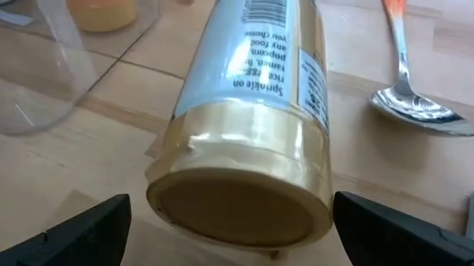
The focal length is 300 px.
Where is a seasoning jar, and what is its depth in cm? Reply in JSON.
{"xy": [249, 116], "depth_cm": 8.3}
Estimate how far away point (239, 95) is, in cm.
8.7
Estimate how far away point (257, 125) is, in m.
0.082
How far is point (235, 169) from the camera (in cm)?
7.6
